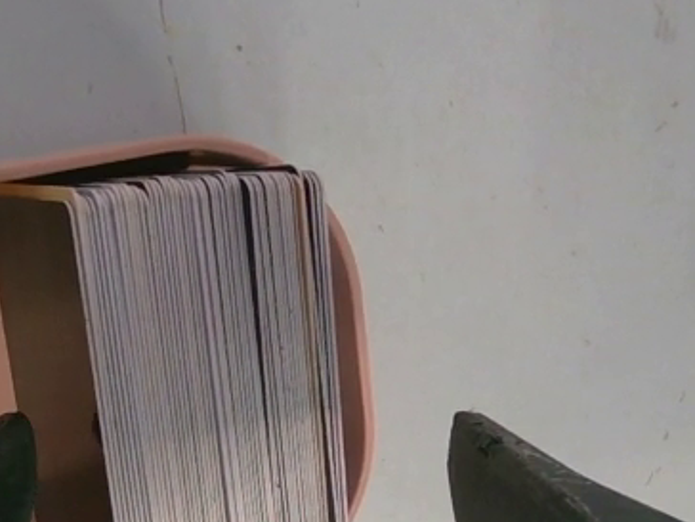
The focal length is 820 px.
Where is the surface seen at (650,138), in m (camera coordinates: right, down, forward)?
(0.095, -0.038, 0.278)

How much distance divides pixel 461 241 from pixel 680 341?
0.351 ft

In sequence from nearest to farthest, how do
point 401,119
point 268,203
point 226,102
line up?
point 268,203 → point 226,102 → point 401,119

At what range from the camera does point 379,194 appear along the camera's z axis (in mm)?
224

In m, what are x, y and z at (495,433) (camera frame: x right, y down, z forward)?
(0.023, 0.027, 0.131)

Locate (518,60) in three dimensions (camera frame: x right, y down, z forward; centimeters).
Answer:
(4.7, -5.6, 24.4)

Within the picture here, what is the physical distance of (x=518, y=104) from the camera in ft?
0.809

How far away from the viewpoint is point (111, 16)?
0.181 m

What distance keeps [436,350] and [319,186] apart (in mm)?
103

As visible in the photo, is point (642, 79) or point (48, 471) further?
point (642, 79)

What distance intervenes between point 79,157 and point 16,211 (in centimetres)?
2.5

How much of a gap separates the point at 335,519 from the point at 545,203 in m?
0.134

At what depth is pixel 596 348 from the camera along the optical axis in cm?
27.7

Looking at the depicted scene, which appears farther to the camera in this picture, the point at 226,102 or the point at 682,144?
the point at 682,144

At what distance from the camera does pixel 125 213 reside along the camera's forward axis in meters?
0.131

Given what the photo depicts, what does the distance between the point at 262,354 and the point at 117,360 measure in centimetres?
2.7

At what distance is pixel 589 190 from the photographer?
0.266m

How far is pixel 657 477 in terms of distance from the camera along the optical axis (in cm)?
30.3

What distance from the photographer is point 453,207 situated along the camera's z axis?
238 millimetres

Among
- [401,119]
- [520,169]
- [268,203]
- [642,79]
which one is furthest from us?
[642,79]

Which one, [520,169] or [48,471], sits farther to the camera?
[520,169]

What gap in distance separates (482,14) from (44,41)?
120 millimetres

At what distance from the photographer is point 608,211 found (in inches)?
10.69
